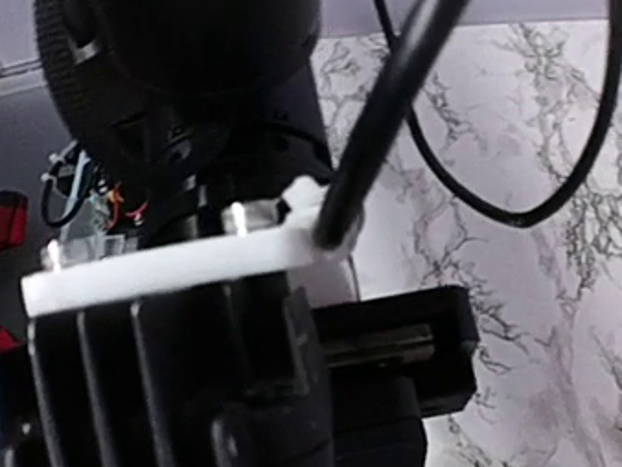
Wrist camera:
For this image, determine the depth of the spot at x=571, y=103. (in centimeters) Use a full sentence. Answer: From the lens, the spot at x=571, y=103 is about 58.2 cm away.
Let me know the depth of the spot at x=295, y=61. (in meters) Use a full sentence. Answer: The distance between the lens and the spot at x=295, y=61 is 0.148 m.
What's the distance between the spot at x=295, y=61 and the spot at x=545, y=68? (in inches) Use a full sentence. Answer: In the real scene, the spot at x=295, y=61 and the spot at x=545, y=68 are separated by 21.6 in, point to point.
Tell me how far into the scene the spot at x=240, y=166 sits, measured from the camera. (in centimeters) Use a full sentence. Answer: The spot at x=240, y=166 lies at roughly 15.8 cm from the camera.
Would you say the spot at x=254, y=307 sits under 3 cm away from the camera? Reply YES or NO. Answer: NO
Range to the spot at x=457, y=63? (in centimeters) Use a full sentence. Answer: The range from the camera to the spot at x=457, y=63 is 63.8 cm.
